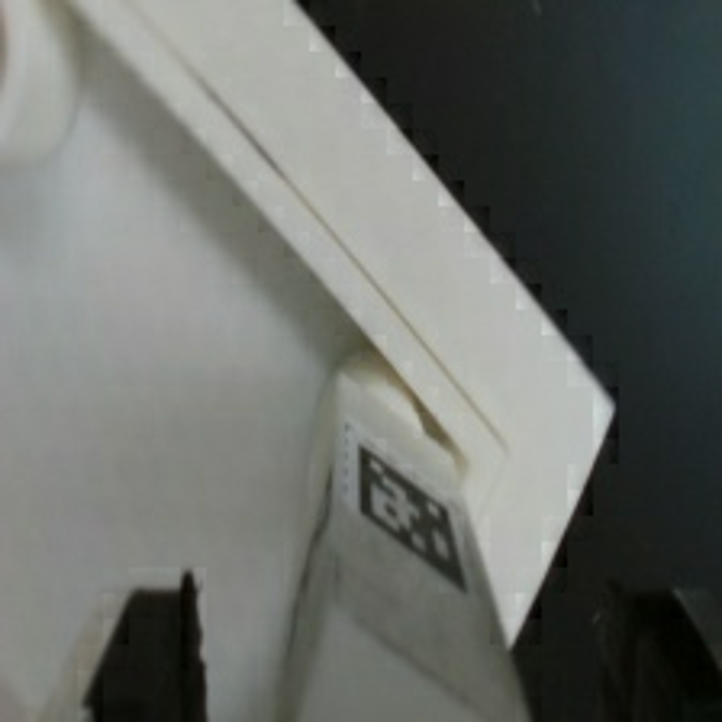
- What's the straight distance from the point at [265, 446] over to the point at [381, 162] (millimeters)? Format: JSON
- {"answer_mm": 64}
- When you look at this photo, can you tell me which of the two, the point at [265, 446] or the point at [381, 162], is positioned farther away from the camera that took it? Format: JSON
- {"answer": "point at [265, 446]"}
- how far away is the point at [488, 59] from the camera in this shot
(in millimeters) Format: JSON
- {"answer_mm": 150}
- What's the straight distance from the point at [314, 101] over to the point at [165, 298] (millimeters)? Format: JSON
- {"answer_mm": 60}
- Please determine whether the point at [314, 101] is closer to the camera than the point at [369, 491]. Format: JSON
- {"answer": false}
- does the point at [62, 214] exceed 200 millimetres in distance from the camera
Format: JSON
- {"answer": false}
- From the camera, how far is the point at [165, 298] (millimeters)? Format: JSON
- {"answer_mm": 149}
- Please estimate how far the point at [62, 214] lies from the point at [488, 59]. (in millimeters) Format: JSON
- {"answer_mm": 125}
